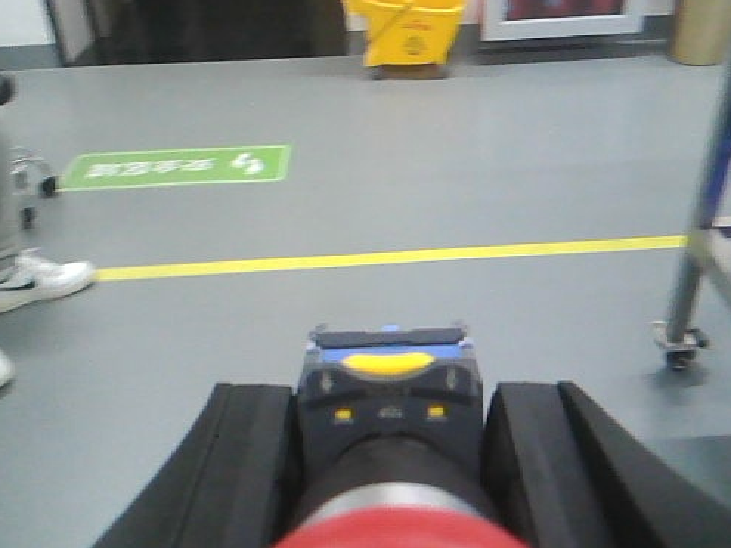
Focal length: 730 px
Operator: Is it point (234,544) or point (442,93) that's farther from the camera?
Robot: point (442,93)
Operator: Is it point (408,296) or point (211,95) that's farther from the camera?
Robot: point (211,95)
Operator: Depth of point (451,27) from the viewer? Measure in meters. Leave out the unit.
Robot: 3.00
